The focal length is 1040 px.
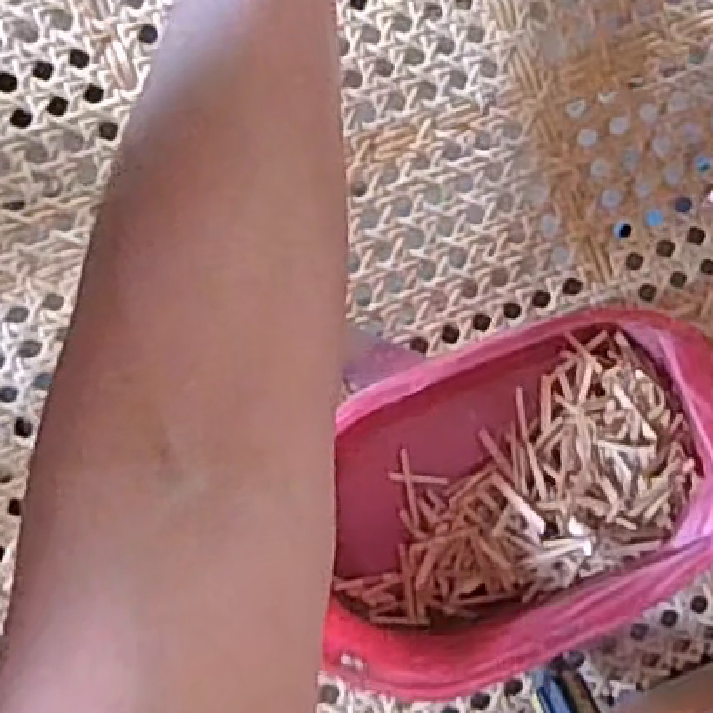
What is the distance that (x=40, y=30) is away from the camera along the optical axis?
1.426ft

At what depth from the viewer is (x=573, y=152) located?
45.1cm

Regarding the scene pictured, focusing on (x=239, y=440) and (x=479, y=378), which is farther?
(x=479, y=378)

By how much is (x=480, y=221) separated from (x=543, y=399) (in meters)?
0.082

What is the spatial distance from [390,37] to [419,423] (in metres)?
0.169

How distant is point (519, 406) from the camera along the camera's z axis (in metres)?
0.450

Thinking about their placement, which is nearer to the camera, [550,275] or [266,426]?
[266,426]

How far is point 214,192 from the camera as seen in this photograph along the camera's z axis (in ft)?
0.946

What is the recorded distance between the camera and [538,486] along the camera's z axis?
1.461 feet

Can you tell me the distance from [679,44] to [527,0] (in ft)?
0.238

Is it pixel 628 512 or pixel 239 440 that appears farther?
pixel 628 512

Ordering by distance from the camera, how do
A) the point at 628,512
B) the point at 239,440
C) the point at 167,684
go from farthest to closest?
the point at 628,512 > the point at 239,440 > the point at 167,684

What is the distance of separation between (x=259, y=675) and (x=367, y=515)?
204 mm

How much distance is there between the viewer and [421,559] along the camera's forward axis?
1.480ft

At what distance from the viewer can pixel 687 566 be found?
0.417m

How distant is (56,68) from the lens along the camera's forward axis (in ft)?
1.432

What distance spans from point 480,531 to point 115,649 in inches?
9.13

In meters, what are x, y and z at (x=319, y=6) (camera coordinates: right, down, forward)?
(-0.012, -0.115, 0.334)

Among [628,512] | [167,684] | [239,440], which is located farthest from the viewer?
[628,512]

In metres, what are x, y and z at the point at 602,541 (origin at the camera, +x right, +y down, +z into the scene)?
(0.105, 0.078, 0.441)

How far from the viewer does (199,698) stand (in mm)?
238

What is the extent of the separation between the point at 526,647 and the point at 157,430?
203mm

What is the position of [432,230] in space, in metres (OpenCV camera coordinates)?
(0.034, -0.056, 0.452)
